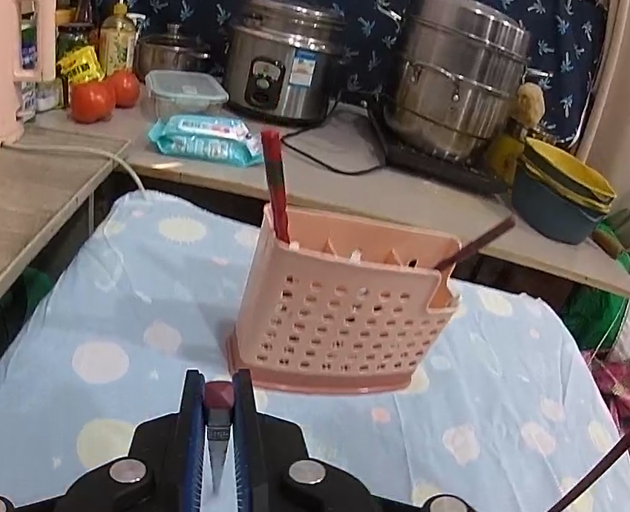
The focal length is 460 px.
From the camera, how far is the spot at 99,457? 27.8 cm
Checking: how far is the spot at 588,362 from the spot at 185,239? 95.7 cm
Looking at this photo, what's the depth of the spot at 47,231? 41.2 cm
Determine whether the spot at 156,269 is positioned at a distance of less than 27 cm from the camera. no
